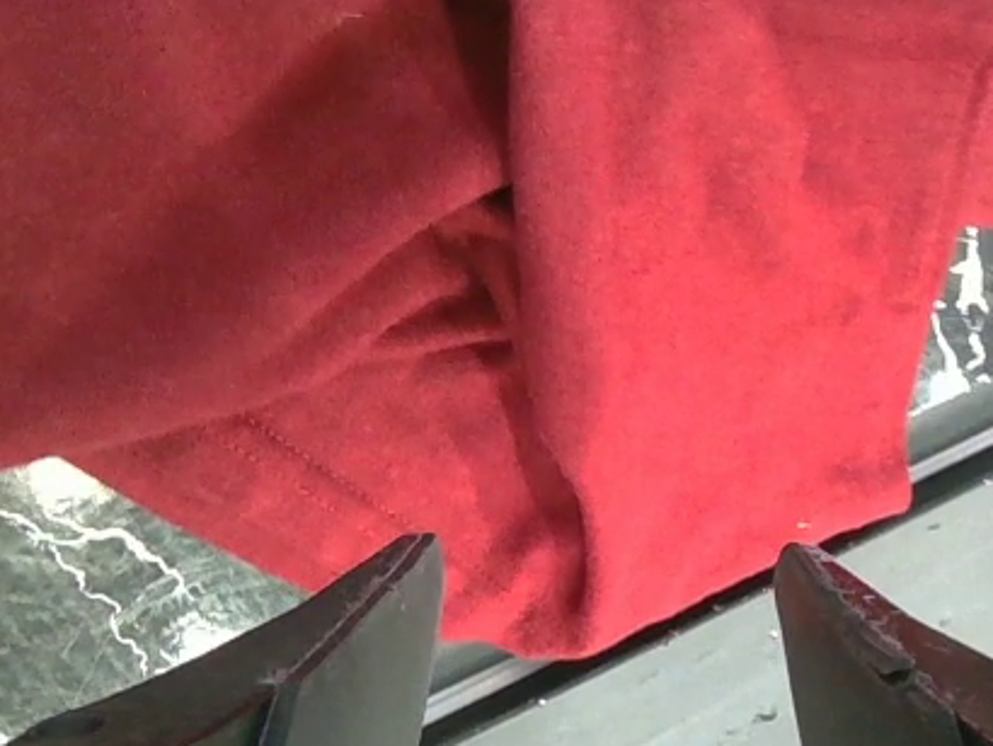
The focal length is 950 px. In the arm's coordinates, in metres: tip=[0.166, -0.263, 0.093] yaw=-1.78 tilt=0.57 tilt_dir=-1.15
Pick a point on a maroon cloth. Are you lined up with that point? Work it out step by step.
Maroon cloth: pixel (507, 207)
Where the gripper would land: (446, 363)
Gap right in the image: about 0.011 m
Gap up in the image: about 0.037 m
Image right, in the arm's axes = (cos(yaw), sin(yaw)) = (cos(-1.78), sin(-1.78)) = (-0.208, -0.978)
Image up, in the arm's axes = (-sin(yaw), cos(yaw)) = (0.978, -0.208)
Move = gap right * image right + gap up * image up = 0.011 * (-0.208, -0.978) + 0.037 * (0.978, -0.208) = (0.034, -0.018) m
Target = tip + move = (0.166, -0.263) + (0.034, -0.018) = (0.200, -0.281) m
Distance to move = sqrt(0.034^2 + (-0.018)^2) = 0.038 m
Lined up (within 0.02 m)? 0.038 >= 0.02, so no
